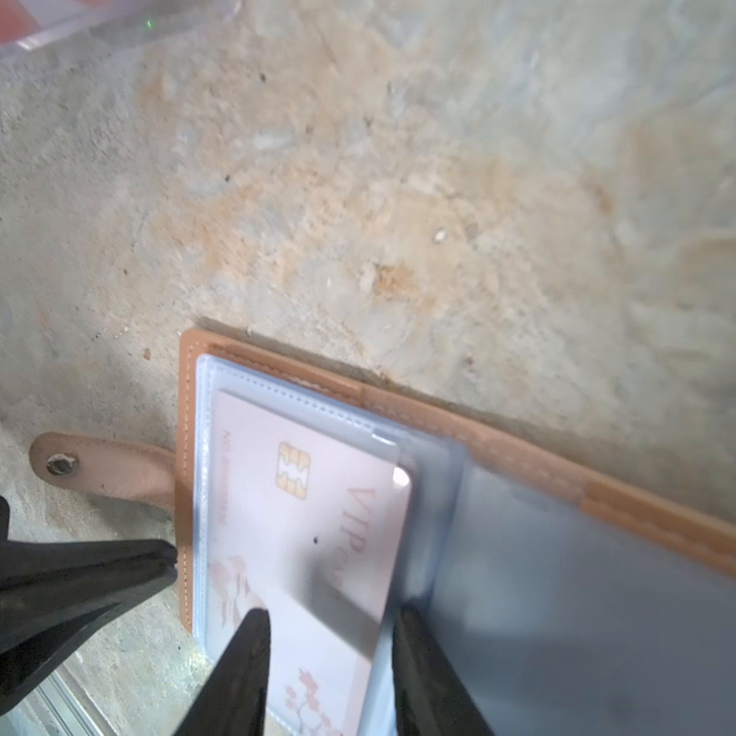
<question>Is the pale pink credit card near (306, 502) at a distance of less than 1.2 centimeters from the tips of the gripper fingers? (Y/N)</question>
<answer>N.</answer>
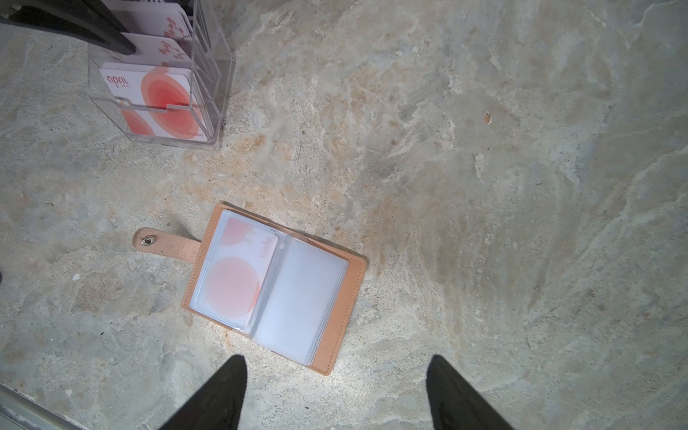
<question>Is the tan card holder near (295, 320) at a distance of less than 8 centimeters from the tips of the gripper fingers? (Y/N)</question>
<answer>N.</answer>
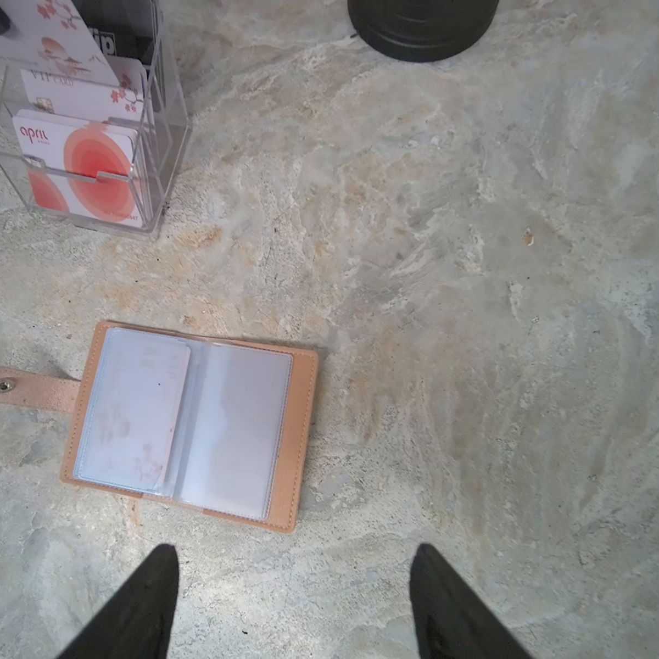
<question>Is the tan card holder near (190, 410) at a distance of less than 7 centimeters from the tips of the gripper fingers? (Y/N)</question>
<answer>N.</answer>
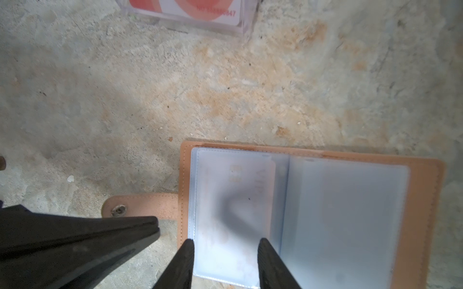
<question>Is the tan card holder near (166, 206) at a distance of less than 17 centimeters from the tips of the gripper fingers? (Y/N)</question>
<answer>Y.</answer>
